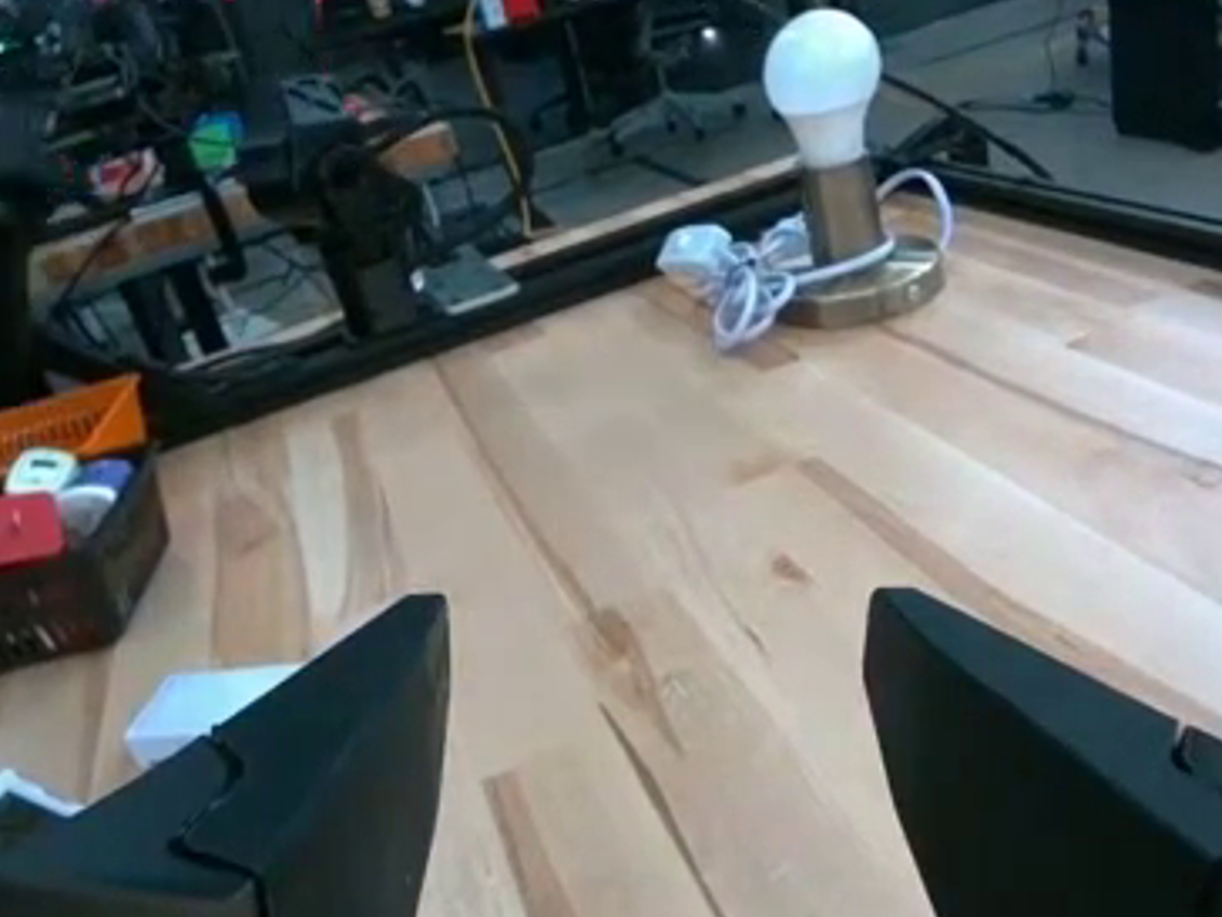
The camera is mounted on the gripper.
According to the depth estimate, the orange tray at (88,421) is 62.3 cm from the camera.
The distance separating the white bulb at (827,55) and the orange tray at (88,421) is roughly 45.3 cm.
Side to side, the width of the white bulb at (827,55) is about 5.8 cm.
